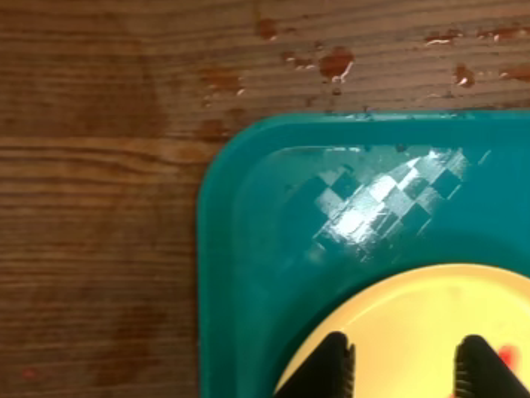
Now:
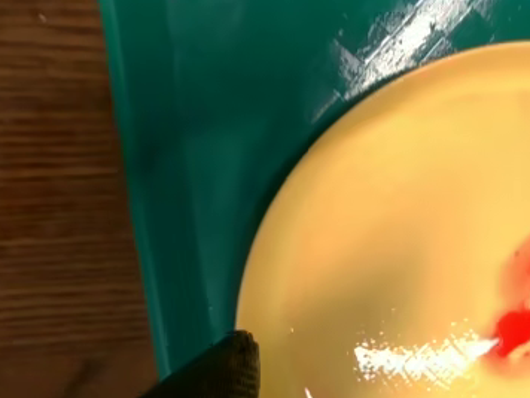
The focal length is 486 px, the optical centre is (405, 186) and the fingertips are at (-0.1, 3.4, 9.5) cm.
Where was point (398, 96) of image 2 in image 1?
[370, 294]
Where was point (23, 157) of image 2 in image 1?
[132, 331]
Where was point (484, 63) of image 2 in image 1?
[424, 275]
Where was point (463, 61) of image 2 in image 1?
[410, 274]
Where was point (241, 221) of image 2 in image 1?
[265, 373]
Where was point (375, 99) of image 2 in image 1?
[356, 299]
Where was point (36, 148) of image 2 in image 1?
[141, 325]
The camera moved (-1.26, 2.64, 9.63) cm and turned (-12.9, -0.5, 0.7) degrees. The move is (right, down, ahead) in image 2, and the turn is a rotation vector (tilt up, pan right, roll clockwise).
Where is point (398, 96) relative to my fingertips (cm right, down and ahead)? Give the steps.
In image 1: (370, 294)
Lens distortion: small
Without the rotation = (370, 294) rotated by (12.9, 0.5, -0.7) degrees = (376, 183)
Parallax in y = 183 − 96 = 87 px
Pixels from centre = 183 − 186 = -3 px
Depth = (focal length × move down − pixels from centre × move ahead) / parallax = (486 × 2.64 − (-3) × 9.63) / 87 = (1283.04 − (-28.89)) / 87 = 1311.93 / 87 = 15.1 cm
Right of the camera = (x − centre x) × depth / focal length = (398 − 405) × 15.1 / 486 = -0.2 cm
Down from the camera = (y − centre y) × depth / focal length = (96 − 186) × 15.1 / 486 = -2.8 cm
Offset = (right, down, depth) − fingertips = (-0.2, -2.8, 15.1) − (-0.1, 3.4, 9.5) = (-0.1, -6.2, 5.6) cm
If I closed now, would that point be between the fingertips? no
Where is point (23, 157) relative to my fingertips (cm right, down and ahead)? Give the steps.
In image 1: (132, 331)
Lens distortion: small
Without the rotation = (132, 331) rotated by (12.9, 0.5, -0.7) degrees = (149, 220)
Parallax in x = 149 − 23 = 126 px
Pixels from centre = 149 − 405 = -256 px
Depth = (focal length × move right − pixels from centre × move ahead) / parallax = (486 × (-1.26) − (-256) × 9.63) / 126 = (-612.36 − (-2465.28)) / 126 = 1852.92 / 126 = 14.7 cm
Right of the camera ≈ -11.7 cm
Down from the camera ≈ -0.9 cm
Offset = (right, down, depth) − fingertips = (-11.7, -0.9, 14.7) − (-0.1, 3.4, 9.5) = (-11.6, -4.3, 5.2) cm
If I closed now, would that point be between the fingertips? no
